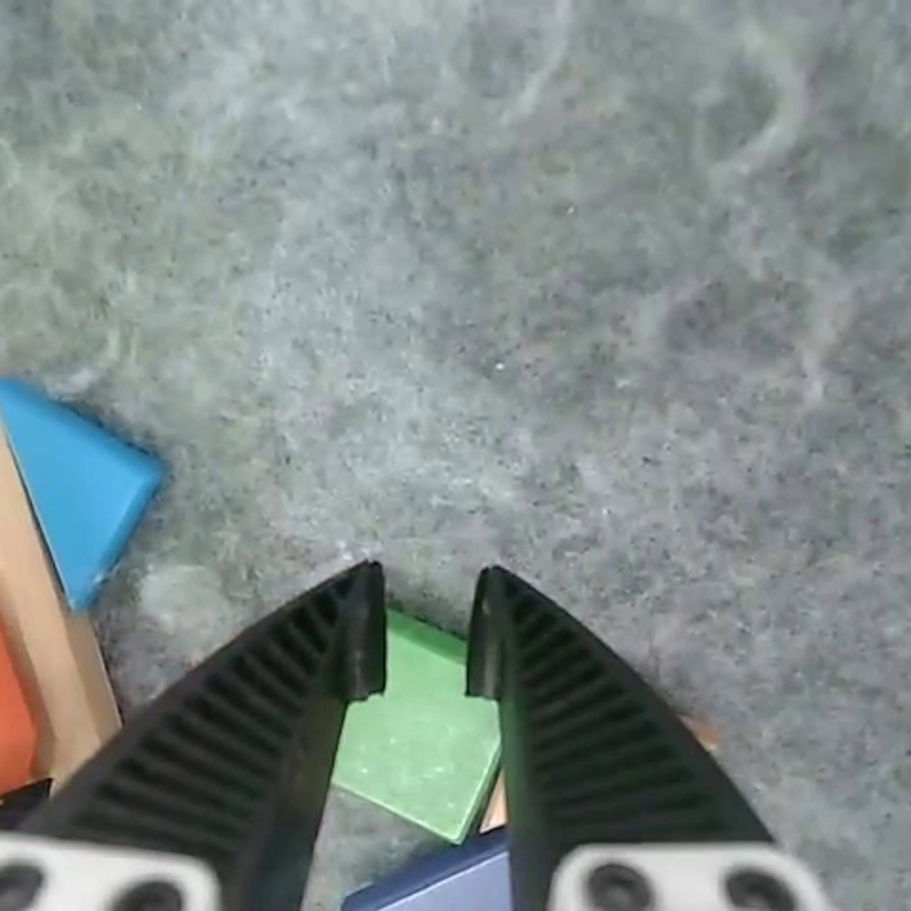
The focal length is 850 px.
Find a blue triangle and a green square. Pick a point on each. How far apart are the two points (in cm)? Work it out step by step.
Blue triangle: at (76, 483), depth ≈ 16.6 cm
Green square: at (418, 741), depth ≈ 16.5 cm
Difference across the image ≈ 8.3 cm
Depth difference = 16.6 − 16.5 = 0.1 cm
Total distance = √(difference across the image² + depth difference²) = √(8.3² + 0.1²) = 8.3 cm
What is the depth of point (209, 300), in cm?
16.3
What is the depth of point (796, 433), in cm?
15.0
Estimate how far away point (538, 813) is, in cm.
8.5
